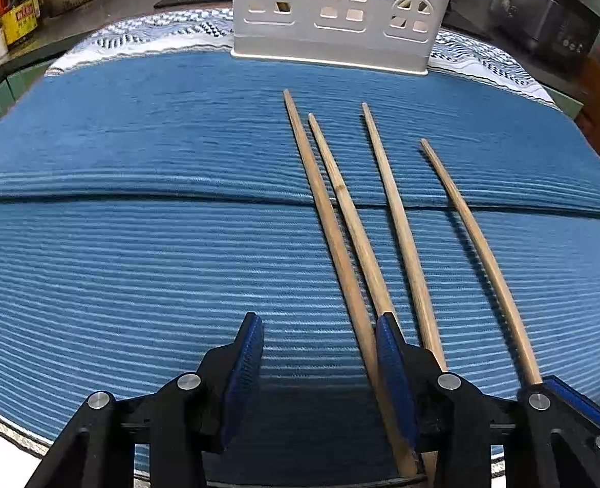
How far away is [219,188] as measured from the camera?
0.162 meters

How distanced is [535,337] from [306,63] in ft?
0.896

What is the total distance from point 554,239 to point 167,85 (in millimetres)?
319

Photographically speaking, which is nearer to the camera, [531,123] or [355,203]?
[355,203]

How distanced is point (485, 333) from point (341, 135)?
0.143 metres

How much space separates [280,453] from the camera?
0.102 m

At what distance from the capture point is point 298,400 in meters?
0.115

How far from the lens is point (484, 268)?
6.01 inches

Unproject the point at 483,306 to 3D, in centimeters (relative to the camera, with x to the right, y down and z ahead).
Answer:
(9.3, 3.3, 14.0)

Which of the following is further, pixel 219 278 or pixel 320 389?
pixel 219 278

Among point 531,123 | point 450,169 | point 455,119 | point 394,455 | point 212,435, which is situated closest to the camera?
point 212,435

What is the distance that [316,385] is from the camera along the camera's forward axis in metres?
0.118

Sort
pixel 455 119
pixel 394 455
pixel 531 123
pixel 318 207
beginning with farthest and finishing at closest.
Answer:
pixel 531 123 > pixel 455 119 > pixel 318 207 > pixel 394 455

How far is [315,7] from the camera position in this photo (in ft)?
0.682

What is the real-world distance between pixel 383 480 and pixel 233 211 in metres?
0.146

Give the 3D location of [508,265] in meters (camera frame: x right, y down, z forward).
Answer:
(0.121, 0.013, 0.154)

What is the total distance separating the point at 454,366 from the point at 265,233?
11.1 cm

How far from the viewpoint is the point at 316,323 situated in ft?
0.436

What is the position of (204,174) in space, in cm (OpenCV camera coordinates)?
(-5.2, -3.7, 16.4)

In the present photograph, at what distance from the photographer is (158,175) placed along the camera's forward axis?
16.1 centimetres

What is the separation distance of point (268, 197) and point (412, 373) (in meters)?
0.114

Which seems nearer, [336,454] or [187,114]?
[336,454]

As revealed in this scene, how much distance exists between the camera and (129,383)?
0.365 feet
